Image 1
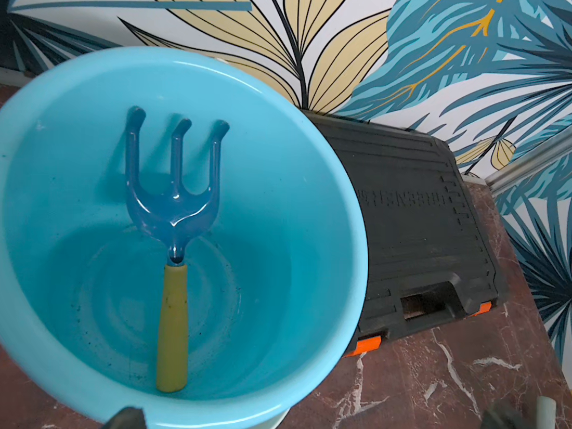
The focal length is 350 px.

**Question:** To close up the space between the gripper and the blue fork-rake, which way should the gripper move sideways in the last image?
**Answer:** left

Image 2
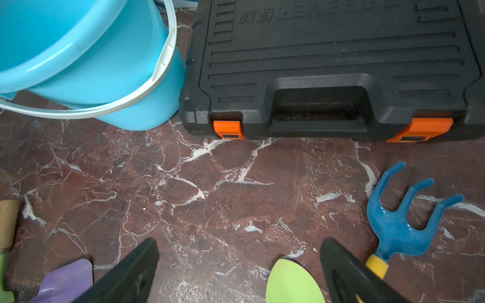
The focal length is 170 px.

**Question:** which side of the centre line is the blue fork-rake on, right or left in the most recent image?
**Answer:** right

